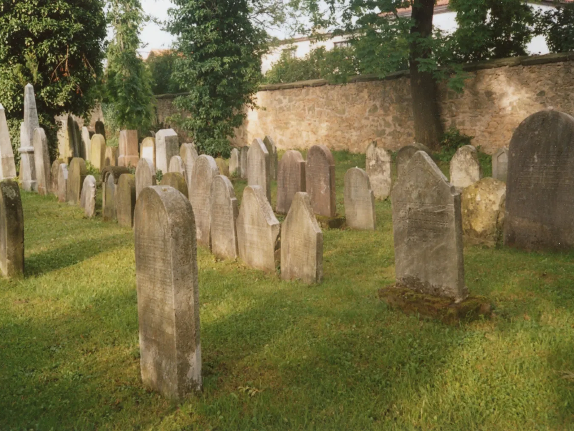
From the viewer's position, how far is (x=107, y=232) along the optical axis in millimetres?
9982

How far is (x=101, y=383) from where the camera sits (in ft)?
15.2

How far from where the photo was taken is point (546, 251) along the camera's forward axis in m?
7.71

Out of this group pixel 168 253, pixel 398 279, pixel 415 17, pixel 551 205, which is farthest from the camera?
pixel 415 17

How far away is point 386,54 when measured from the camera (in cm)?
1576

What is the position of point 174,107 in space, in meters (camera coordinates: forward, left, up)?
(29.32, 5.71, 5.49)

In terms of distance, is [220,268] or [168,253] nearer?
[168,253]

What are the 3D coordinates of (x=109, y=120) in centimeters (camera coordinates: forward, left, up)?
(3006, 925, 496)

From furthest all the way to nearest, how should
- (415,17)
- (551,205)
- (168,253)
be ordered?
(415,17) > (551,205) > (168,253)

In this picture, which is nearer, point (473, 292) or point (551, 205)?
point (473, 292)

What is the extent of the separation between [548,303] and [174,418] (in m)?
3.80

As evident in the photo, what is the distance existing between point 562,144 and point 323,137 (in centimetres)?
1565

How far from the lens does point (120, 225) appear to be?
413 inches

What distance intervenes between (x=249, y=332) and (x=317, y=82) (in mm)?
18590

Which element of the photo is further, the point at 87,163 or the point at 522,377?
the point at 87,163

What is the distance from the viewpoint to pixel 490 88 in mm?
17552

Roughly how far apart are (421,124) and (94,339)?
14.6 meters

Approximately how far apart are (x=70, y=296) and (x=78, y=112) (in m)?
14.9

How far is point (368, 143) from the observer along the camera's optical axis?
21.1 metres

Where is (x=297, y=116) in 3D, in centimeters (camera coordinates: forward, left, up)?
(2383, -44, 410)

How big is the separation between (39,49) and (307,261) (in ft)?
49.6

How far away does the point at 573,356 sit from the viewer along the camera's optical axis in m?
4.57

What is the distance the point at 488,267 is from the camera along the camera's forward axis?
7.11 m
